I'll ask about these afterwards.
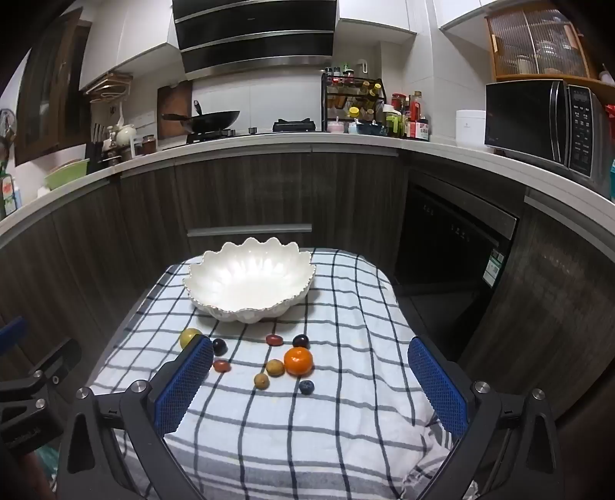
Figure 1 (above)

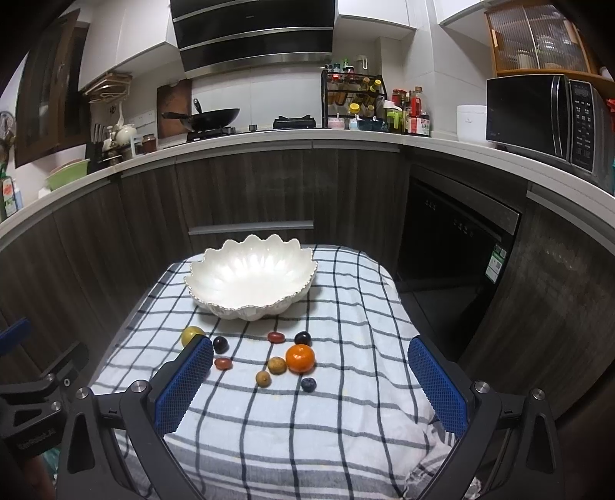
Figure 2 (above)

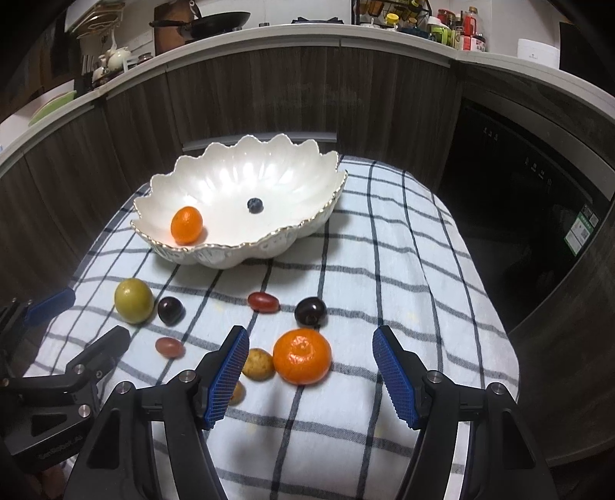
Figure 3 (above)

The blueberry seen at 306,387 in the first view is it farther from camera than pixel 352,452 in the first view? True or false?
true
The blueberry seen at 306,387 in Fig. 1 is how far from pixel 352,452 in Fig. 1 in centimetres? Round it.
The distance is about 11 centimeters.
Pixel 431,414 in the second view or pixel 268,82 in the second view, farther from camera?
Pixel 268,82 in the second view lies farther out.
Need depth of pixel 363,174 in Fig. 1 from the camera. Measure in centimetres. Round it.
Around 90 centimeters.
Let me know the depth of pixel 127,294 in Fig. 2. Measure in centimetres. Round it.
Looks like 96 centimeters.
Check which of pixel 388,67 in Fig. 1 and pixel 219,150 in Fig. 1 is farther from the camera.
I think pixel 388,67 in Fig. 1.
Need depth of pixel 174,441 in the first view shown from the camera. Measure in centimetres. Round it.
The camera is 21 centimeters from pixel 174,441 in the first view shown.
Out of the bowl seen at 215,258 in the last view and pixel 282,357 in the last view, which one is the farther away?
The more distant is the bowl seen at 215,258 in the last view.
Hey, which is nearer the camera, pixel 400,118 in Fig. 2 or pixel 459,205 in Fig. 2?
The nearer one is pixel 459,205 in Fig. 2.
